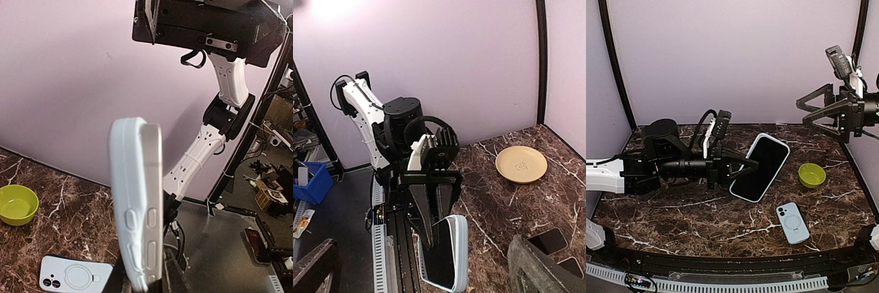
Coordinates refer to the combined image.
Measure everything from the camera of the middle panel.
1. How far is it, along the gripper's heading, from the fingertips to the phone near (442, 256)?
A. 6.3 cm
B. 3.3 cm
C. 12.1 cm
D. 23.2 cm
A
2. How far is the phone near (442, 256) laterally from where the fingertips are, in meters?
0.018 m to the right
